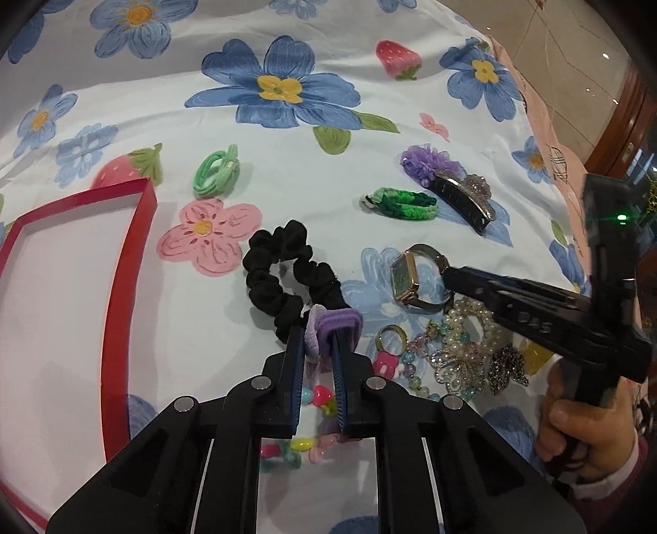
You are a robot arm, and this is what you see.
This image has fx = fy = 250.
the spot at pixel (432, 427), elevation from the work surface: 78 mm
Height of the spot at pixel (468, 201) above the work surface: 16 mm
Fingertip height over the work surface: 23 mm
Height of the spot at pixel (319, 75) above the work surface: 35 mm
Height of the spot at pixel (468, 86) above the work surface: 111 mm
